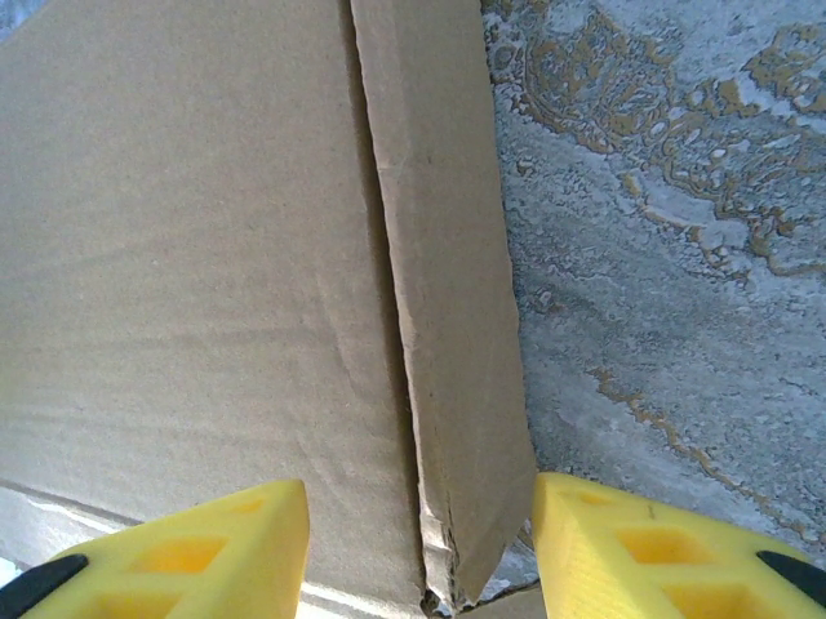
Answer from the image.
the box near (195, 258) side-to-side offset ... 6 centimetres to the left.
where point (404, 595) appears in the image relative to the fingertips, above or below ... Below.
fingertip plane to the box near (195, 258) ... 6 centimetres.
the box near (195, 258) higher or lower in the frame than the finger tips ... Higher.
